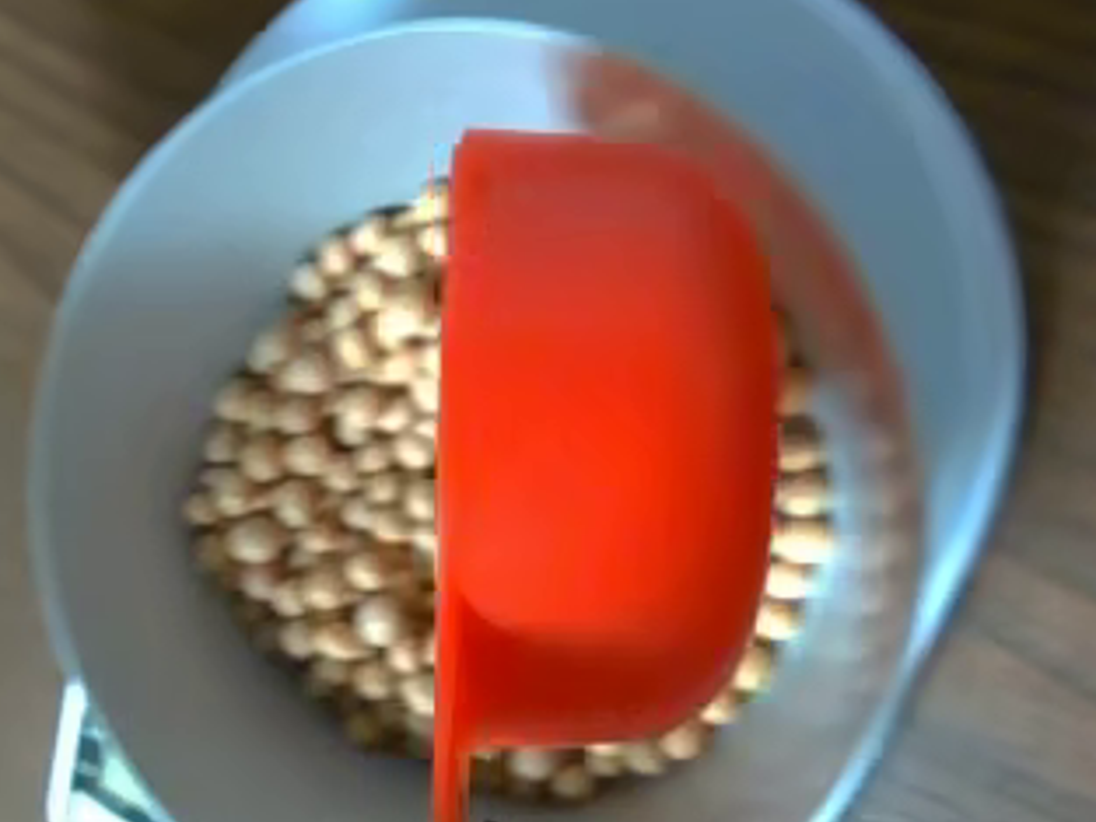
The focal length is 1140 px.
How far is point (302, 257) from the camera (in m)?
0.176
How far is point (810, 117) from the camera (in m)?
0.157
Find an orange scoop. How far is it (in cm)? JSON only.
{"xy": [611, 327], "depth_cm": 9.4}
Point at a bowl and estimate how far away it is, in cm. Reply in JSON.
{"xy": [313, 145], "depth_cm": 15.5}
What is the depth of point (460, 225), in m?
0.098
